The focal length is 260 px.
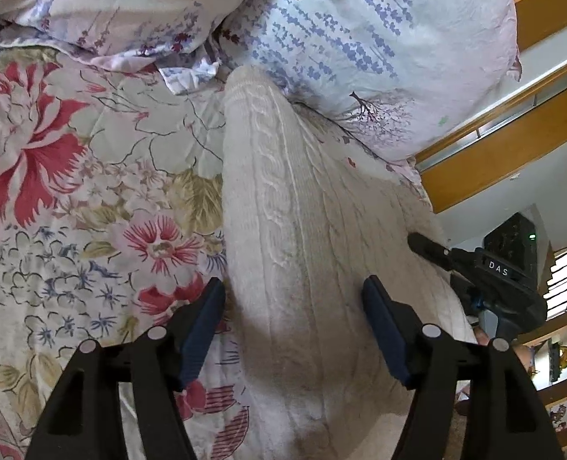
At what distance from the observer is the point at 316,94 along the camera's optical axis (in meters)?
0.24

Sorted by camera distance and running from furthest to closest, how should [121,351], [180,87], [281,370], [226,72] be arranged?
1. [226,72]
2. [180,87]
3. [281,370]
4. [121,351]

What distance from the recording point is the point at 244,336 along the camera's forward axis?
0.10 metres

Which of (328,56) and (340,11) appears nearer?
(340,11)

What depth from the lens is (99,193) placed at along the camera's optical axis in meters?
0.10

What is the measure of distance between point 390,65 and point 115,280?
29.7cm

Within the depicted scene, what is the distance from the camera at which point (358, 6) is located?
158 mm

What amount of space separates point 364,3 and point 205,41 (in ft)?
0.48

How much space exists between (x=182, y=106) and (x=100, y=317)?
0.14 metres

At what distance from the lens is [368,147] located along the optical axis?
36.4 centimetres

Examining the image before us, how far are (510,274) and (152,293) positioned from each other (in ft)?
0.84

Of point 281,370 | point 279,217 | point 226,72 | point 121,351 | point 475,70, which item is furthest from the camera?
point 475,70

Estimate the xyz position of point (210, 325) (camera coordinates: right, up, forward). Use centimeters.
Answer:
(-3.0, -4.0, 9.8)

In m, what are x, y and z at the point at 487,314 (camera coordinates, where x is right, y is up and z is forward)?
(0.208, -0.091, 0.192)

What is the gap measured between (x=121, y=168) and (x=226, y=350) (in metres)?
0.10

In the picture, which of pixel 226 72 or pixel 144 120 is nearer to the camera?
pixel 144 120

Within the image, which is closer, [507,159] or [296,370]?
[296,370]

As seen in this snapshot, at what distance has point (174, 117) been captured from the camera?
0.14 m

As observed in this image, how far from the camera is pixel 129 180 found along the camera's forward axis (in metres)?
0.11

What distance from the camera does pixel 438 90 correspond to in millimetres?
252

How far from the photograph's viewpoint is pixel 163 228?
12.1 cm

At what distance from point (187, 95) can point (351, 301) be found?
17.4 cm

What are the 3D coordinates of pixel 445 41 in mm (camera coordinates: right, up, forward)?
(183, 215, 188)
